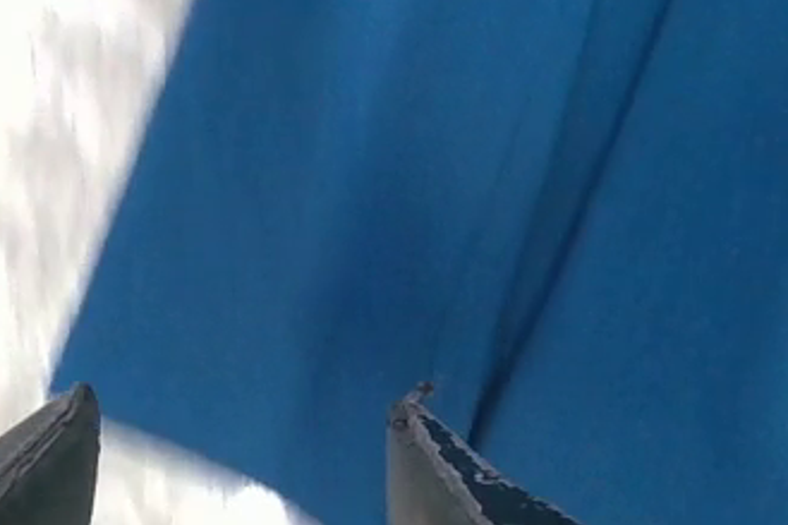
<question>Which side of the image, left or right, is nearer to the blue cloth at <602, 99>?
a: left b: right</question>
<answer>b</answer>
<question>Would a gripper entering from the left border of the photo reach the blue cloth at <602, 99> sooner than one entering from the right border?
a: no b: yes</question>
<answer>a</answer>
